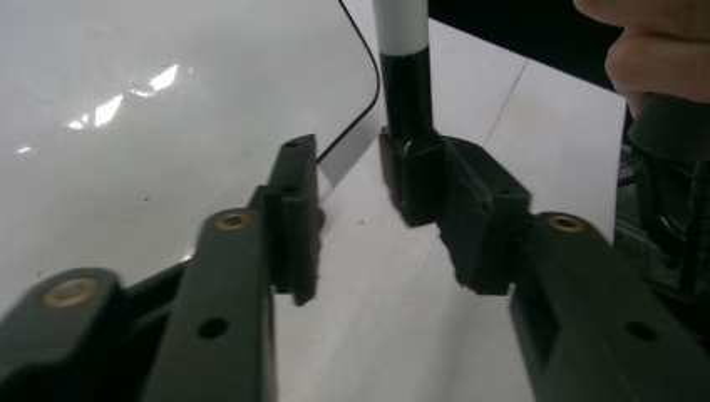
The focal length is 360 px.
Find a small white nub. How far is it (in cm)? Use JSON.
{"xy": [407, 32], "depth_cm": 9.2}
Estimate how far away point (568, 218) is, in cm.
8.2
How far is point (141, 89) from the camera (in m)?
0.150
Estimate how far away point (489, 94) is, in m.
0.352
